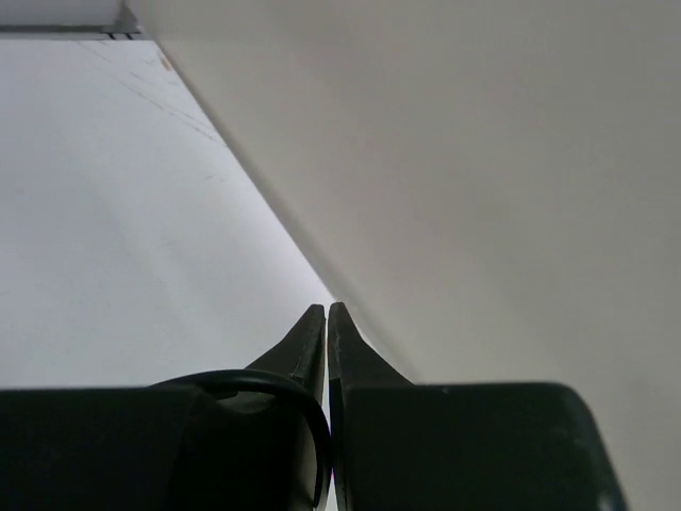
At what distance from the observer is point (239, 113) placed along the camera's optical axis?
65.2 centimetres

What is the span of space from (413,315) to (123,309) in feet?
1.185

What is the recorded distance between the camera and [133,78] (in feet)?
2.153

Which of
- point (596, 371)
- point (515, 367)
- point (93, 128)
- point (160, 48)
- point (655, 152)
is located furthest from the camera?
point (160, 48)

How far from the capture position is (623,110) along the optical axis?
0.346 m

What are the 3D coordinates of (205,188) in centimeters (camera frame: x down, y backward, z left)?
(-10.3, -62.1, 20.2)

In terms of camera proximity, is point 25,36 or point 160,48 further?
point 160,48

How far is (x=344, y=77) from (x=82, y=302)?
39.7 centimetres

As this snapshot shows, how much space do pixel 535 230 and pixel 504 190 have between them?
0.052 m

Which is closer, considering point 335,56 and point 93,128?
point 335,56

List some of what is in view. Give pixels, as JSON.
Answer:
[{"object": "cord", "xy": [265, 379]}]

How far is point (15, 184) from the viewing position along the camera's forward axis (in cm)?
48.7

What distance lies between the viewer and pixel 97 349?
445mm

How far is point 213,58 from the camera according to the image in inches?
25.40

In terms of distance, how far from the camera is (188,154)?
0.636 m

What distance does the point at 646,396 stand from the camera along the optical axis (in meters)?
0.418

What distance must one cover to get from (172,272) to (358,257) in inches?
9.78

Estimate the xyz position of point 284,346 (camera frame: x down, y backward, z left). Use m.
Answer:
(0.021, -0.102, 0.014)
